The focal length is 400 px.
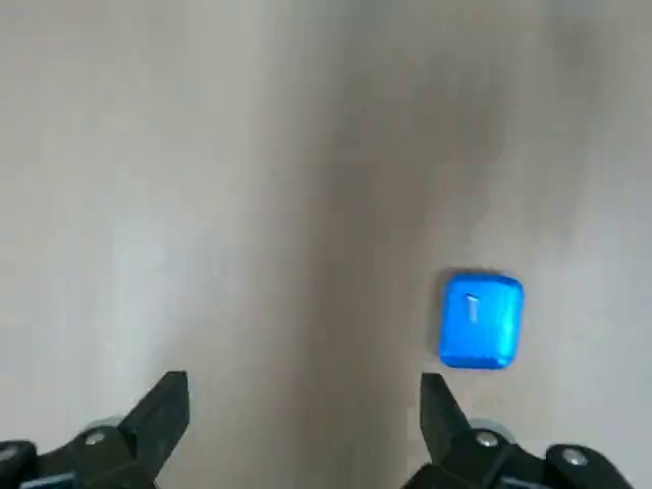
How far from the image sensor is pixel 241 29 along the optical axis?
0.392 meters

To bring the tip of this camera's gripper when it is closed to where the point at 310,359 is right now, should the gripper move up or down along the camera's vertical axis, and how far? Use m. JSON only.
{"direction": "down", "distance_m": 0.073}

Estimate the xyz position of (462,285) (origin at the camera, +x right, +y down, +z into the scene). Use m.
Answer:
(0.148, 0.039, 0.434)

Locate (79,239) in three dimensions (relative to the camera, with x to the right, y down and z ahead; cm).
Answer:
(-26.1, -1.1, 41.3)

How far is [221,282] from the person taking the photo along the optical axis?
42.9 cm

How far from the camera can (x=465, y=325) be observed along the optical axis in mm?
436

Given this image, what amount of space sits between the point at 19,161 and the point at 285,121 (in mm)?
273

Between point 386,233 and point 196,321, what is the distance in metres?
0.230

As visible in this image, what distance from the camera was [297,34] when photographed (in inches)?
15.59

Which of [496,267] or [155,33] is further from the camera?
[496,267]

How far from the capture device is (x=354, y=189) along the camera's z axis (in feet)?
1.388

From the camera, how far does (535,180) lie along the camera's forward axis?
1.424 feet

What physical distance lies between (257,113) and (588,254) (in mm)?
402

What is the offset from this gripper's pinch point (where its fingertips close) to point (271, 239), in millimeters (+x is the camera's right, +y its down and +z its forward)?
(-52, -62, 269)

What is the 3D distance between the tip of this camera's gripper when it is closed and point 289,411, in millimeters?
331

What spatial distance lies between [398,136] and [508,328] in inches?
9.59

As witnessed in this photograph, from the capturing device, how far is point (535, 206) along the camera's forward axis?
43.8cm

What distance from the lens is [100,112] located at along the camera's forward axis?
1.297ft

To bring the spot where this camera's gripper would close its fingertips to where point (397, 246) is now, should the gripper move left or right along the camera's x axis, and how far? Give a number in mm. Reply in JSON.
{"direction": "right", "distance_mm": 85}

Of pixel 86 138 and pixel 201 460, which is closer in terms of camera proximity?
pixel 86 138

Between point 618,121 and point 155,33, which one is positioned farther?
point 618,121

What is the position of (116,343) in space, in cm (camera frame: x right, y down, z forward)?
(-23.2, 10.3, 43.2)

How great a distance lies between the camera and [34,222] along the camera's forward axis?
0.407m

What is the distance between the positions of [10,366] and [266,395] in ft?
0.919
